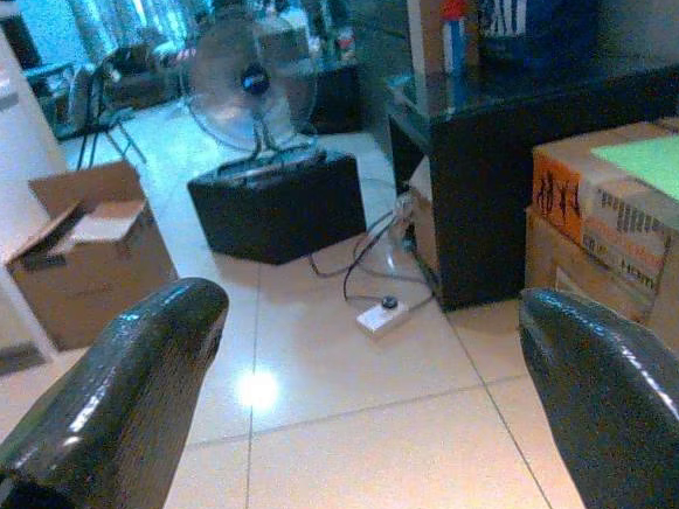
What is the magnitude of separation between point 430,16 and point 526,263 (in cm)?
67.1

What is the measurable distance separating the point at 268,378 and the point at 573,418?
1.115 meters

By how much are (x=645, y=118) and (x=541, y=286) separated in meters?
0.411

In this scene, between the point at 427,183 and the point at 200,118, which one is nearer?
the point at 427,183

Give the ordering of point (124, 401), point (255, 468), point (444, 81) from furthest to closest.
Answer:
point (444, 81) > point (255, 468) > point (124, 401)

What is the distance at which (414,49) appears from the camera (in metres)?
1.323

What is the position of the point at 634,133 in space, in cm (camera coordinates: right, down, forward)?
(59.5, -24.5, 97.7)

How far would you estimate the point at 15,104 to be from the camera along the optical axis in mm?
1418

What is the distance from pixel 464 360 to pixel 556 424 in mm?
1066

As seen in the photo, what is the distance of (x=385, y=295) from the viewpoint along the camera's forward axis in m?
1.346

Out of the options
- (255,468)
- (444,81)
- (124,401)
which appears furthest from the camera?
(444,81)

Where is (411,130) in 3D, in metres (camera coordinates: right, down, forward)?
(0.170, -0.293, 1.132)

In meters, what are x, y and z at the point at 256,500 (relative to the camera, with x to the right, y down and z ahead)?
(-0.157, 0.465, 0.889)

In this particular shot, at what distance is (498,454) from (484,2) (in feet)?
3.437

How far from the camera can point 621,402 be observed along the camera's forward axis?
0.224 feet

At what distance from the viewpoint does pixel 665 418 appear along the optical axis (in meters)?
0.062

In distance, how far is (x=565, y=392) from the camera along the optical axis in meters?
0.082

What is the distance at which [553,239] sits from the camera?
98.7 cm

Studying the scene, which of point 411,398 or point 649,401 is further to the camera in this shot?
point 411,398

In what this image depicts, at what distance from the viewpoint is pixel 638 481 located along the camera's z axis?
6.4 cm

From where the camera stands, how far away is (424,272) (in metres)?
1.343

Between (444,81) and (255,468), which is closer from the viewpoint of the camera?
(255,468)

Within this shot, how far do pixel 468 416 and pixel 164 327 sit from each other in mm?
993
